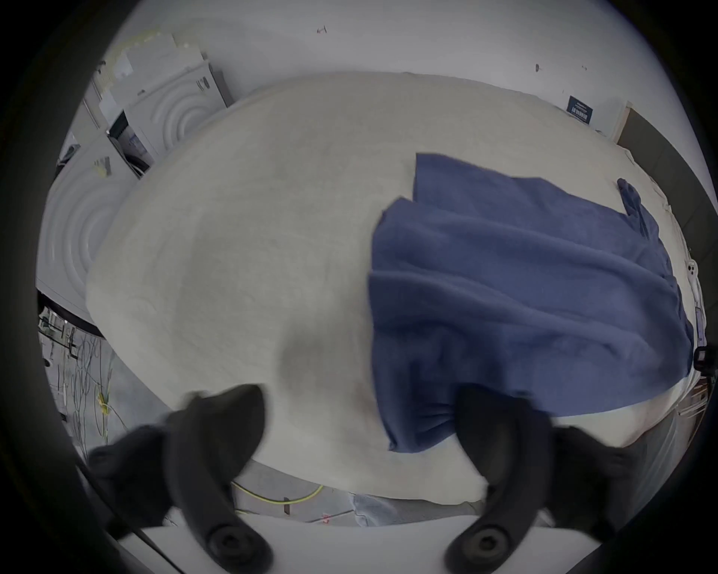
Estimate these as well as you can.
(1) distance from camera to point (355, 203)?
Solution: Its depth is about 19.0 cm.
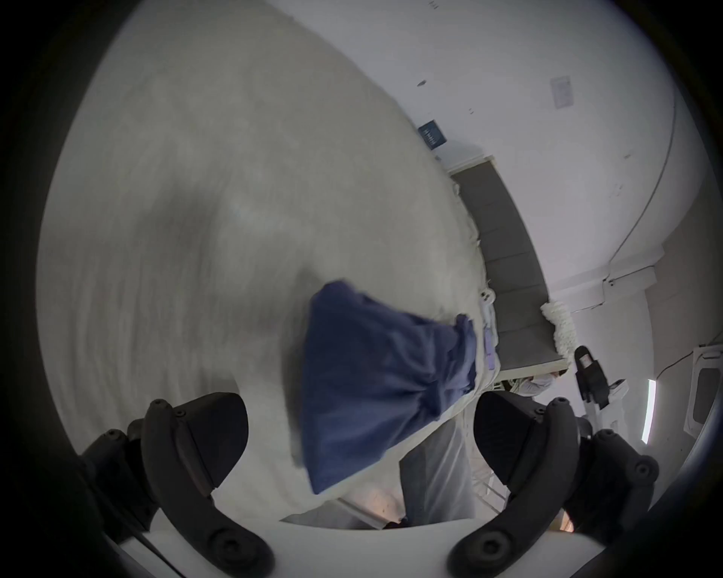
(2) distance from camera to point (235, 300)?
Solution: Its depth is about 10.9 cm.
